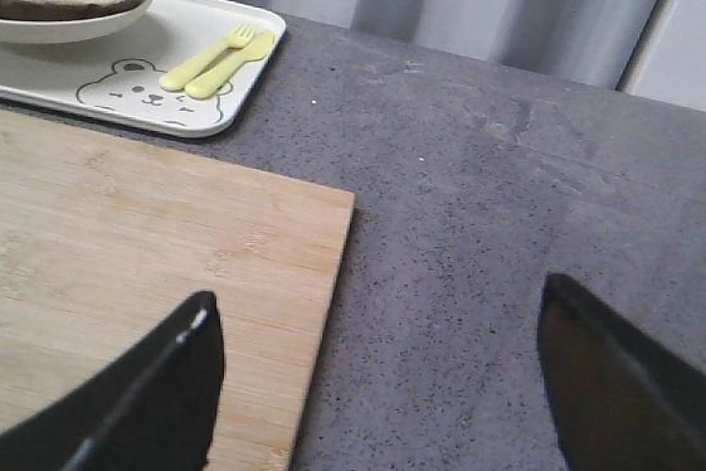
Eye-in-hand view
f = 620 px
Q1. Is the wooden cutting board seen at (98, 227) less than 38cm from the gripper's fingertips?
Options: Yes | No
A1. Yes

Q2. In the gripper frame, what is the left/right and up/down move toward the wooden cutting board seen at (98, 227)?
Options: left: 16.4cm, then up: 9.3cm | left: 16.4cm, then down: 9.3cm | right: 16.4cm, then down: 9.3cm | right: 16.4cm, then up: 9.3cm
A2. left: 16.4cm, then down: 9.3cm

